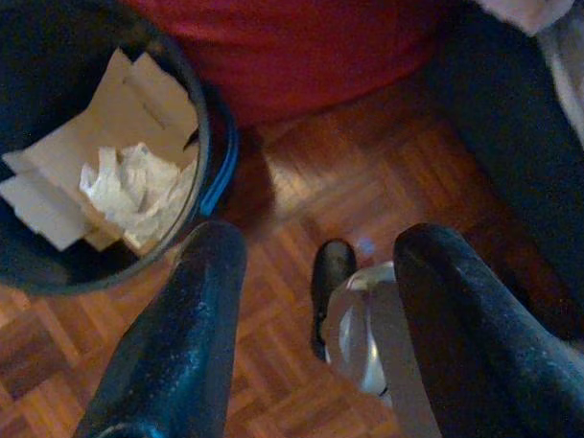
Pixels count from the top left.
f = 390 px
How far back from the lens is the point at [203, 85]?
I'd estimate 44.9 centimeters.
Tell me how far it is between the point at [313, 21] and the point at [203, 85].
I get 14.2 centimeters.
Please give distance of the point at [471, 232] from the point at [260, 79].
It comes to 40.8 centimeters.
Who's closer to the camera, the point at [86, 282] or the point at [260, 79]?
Looks like the point at [86, 282].
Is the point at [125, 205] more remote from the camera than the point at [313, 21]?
yep
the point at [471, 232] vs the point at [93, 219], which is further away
Probably the point at [471, 232].
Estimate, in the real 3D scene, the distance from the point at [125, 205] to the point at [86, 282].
About 14.7 centimeters.
